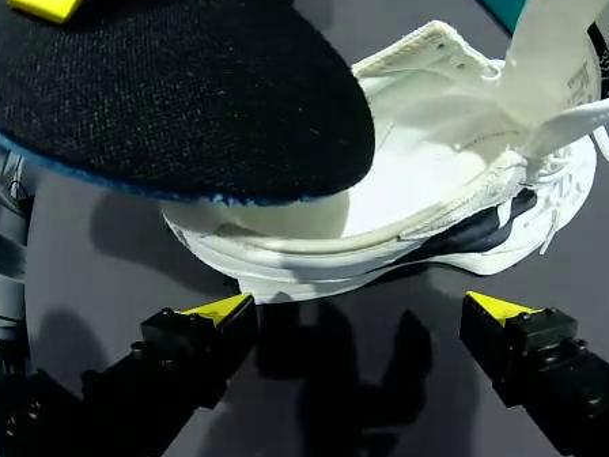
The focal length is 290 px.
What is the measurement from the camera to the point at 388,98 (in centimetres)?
12.0

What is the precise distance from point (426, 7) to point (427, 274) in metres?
0.33

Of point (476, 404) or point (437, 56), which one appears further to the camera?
point (476, 404)

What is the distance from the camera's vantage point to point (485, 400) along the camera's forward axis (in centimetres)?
14.0

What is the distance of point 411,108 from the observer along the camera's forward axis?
127 mm

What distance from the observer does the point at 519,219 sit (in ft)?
0.42

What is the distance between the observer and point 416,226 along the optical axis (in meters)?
0.09

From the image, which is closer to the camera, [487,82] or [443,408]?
[487,82]

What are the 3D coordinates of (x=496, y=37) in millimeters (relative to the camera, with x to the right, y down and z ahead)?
(233, -239, 242)

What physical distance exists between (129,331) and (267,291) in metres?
0.12

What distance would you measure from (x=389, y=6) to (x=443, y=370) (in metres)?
0.38

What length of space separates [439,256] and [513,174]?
0.08 m

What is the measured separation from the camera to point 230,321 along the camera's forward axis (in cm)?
9.4

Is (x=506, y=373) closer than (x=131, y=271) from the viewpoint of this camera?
Yes

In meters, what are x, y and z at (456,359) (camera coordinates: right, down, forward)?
(0.092, 0.088, 0.153)

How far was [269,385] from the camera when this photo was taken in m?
0.16

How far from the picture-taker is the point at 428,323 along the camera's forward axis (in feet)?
0.54
